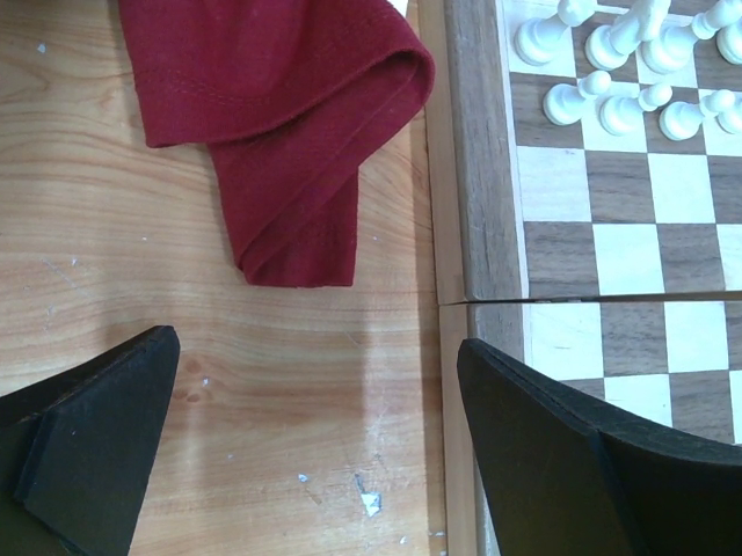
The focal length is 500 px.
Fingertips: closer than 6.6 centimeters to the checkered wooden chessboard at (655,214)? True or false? false
